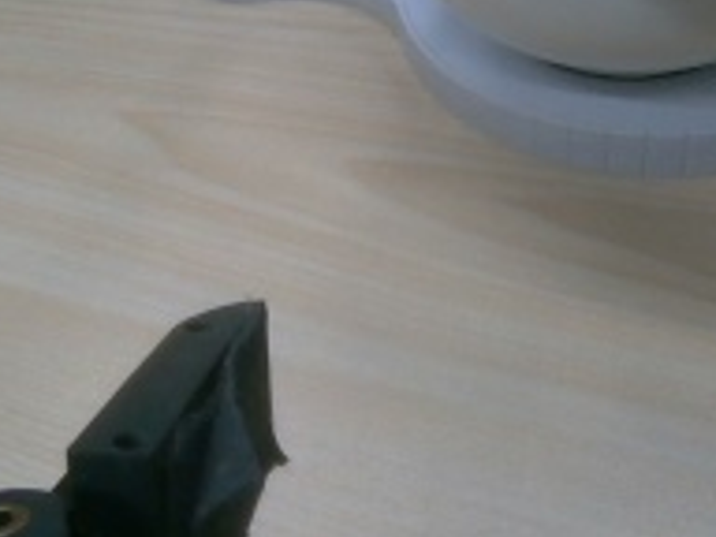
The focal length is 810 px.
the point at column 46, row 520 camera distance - 7 centimetres
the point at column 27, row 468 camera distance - 20 centimetres
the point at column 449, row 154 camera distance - 23 centimetres
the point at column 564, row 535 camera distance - 16 centimetres
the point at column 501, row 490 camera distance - 17 centimetres
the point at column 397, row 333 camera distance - 20 centimetres
